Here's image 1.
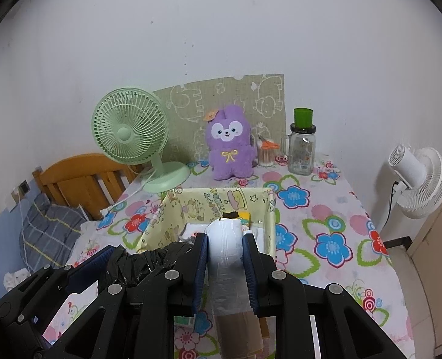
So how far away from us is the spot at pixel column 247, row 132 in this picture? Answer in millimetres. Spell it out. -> five hundred twenty-eight millimetres
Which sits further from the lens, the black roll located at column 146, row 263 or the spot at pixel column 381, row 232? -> the spot at pixel column 381, row 232
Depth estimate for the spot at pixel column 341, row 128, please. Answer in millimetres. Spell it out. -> five hundred forty-two millimetres
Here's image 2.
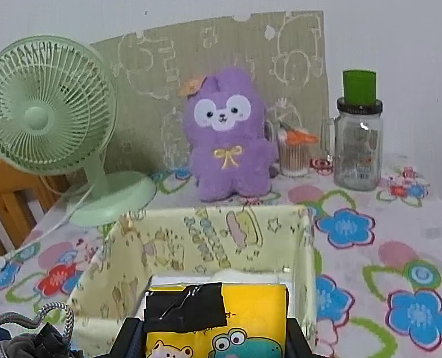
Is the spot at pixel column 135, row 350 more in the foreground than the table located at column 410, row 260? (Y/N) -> Y
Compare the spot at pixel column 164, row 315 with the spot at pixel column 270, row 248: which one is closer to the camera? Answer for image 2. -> the spot at pixel column 164, row 315
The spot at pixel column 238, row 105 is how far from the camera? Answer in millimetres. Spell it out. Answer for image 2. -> five hundred forty-eight millimetres
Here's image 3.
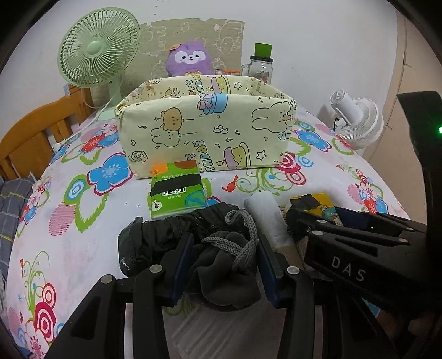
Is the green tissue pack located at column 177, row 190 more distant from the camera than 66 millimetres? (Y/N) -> Y
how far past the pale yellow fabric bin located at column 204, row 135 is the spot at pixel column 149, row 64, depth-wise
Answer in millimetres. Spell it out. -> two hundred forty-four millimetres
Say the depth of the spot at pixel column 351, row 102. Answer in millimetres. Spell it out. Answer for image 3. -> four hundred eighty-two millimetres
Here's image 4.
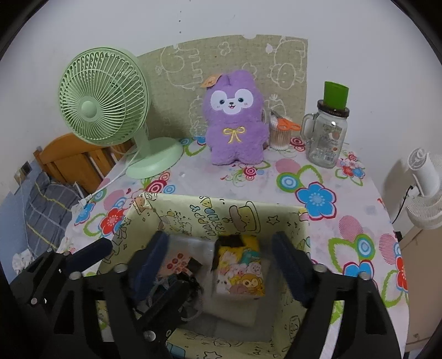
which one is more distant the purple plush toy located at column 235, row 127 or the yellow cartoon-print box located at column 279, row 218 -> the purple plush toy
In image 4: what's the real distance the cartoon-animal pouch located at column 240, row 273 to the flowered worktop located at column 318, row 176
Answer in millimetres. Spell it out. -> two hundred sixty-eight millimetres
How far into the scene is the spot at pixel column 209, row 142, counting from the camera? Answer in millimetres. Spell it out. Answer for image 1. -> five hundred forty-six millimetres
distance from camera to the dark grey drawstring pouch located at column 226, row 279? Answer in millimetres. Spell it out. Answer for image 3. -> eighty-six millimetres
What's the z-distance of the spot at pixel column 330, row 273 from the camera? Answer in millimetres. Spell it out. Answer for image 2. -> three hundred seventy-one millimetres
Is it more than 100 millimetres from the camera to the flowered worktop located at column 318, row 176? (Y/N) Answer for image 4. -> Y
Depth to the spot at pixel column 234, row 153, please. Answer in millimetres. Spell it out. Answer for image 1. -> five hundred fourteen millimetres
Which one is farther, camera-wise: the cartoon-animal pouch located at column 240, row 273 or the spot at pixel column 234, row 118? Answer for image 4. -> the spot at pixel column 234, row 118
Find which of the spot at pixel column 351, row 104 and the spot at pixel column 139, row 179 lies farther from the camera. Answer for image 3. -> the spot at pixel column 351, row 104
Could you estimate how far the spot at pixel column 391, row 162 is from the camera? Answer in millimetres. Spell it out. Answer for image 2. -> five hundred ninety-nine millimetres
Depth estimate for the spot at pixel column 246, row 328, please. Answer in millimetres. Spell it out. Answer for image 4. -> one hundred forty-three millimetres
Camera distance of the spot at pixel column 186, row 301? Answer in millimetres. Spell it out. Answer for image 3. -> one hundred twelve millimetres
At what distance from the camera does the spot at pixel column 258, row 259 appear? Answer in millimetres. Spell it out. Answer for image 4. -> one hundred sixty-seven millimetres
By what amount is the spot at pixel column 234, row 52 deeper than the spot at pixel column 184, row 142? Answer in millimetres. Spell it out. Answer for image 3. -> two hundred seventy-seven millimetres
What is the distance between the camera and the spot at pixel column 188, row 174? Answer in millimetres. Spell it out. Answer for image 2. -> six hundred sixty-two millimetres
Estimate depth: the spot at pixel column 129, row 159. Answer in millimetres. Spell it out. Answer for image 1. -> four hundred sixty millimetres
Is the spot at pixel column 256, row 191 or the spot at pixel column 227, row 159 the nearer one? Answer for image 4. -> the spot at pixel column 256, row 191
